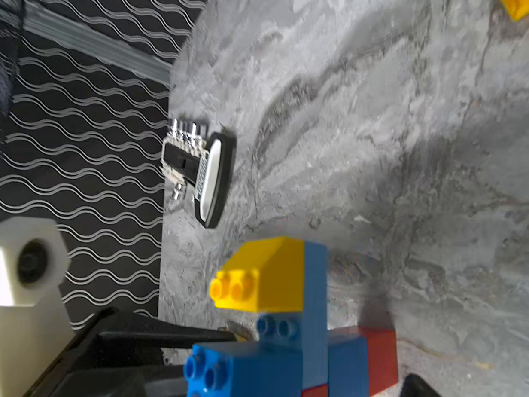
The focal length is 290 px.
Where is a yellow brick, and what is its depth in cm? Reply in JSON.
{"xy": [258, 282], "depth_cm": 10.5}
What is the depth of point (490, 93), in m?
0.165
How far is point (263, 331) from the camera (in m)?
0.129
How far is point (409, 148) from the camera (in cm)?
20.1
